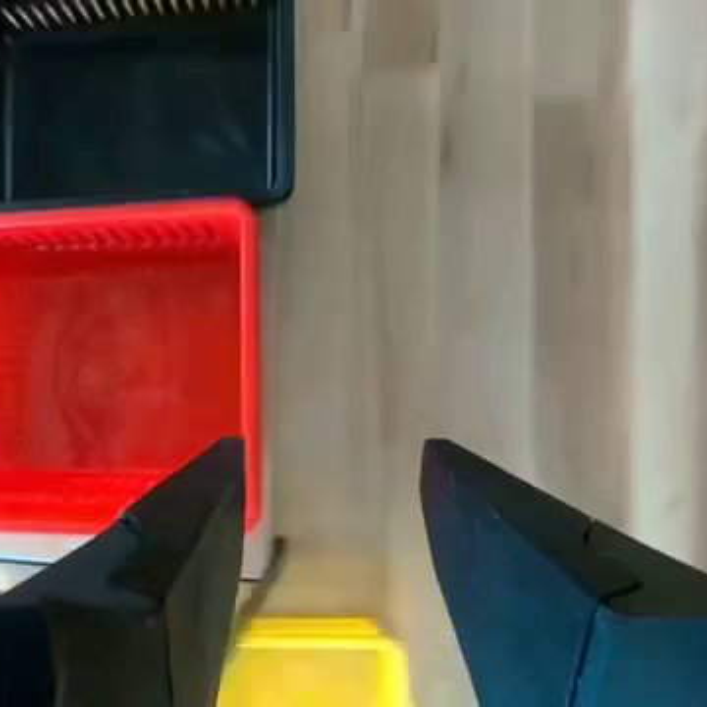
Operator: What about the yellow basket located at (x=311, y=660), within 10 cm of the jaw tips?
Options: No | Yes
Robot: No
Operator: teleop check: sideways distance from claw to the red basket located at (x=61, y=372)?
Options: right 12.1 cm | left 12.1 cm
Robot: left 12.1 cm
Operator: How far is the red basket located at (x=61, y=372) beyond where the jaws currently end, along the gripper axis?
Options: 19.1 cm | 33.4 cm
Robot: 19.1 cm
Operator: From the tips of the fingers, how far is it to the black basket located at (x=79, y=101)?
Options: 41.5 cm | 58.4 cm | 29.5 cm
Robot: 29.5 cm
